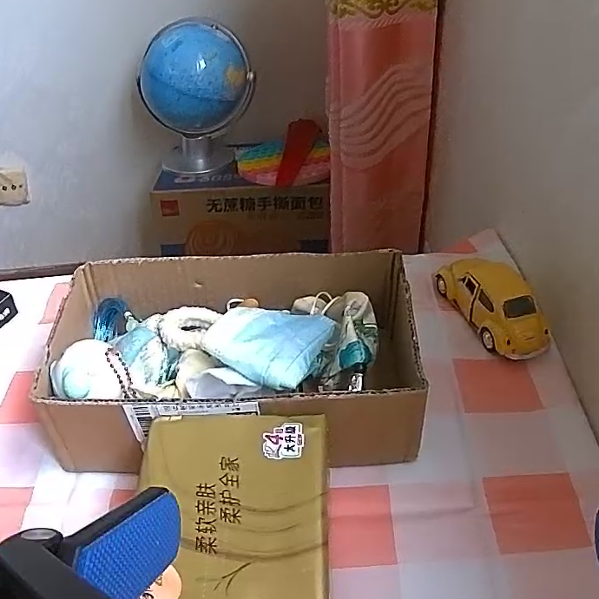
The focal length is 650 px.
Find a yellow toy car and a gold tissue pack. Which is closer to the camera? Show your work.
Yellow toy car: pixel (494, 304), depth ≈ 46.4 cm
Gold tissue pack: pixel (247, 525), depth ≈ 27.7 cm
Comparison: 27.7 < 46.4
Closer: gold tissue pack
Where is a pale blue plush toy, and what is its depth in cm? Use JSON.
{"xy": [78, 373], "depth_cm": 32.6}
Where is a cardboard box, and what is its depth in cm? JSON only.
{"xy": [100, 438], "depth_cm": 34.6}
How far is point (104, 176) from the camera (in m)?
1.276
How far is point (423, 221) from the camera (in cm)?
102.0
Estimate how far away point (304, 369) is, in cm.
34.2
